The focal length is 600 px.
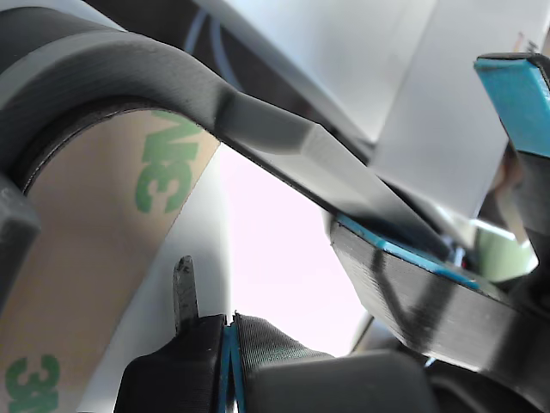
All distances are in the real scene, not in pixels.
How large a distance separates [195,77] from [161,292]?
0.042m

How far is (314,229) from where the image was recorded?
0.142 metres

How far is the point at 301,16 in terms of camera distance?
0.839 feet

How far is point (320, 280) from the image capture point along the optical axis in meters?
0.155

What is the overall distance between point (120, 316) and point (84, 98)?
1.64 inches

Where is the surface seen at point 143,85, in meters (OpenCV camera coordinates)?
(-0.024, -0.023, 0.099)

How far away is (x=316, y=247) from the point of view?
0.146 metres

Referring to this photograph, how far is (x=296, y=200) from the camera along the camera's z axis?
133 millimetres

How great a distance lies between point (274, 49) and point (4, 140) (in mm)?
191

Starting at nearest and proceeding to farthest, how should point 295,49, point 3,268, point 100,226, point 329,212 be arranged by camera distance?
1. point 3,268
2. point 100,226
3. point 329,212
4. point 295,49

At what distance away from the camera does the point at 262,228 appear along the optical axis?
0.129 meters

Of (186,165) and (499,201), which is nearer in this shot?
(186,165)

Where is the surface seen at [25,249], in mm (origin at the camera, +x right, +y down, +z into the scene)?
(-33, 4, 69)

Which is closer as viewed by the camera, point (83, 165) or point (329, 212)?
point (83, 165)

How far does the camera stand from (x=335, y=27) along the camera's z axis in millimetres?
274

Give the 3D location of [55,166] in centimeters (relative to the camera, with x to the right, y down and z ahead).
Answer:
(-3.5, -0.8, 8.4)

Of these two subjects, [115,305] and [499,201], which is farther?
[499,201]

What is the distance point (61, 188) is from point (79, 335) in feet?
0.099

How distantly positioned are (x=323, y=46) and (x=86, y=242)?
0.207 m

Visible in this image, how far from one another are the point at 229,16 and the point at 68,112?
16.2 centimetres

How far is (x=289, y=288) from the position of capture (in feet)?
0.479

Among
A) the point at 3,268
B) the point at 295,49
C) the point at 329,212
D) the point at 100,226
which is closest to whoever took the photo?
the point at 3,268

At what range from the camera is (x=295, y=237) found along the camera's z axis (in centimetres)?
13.8
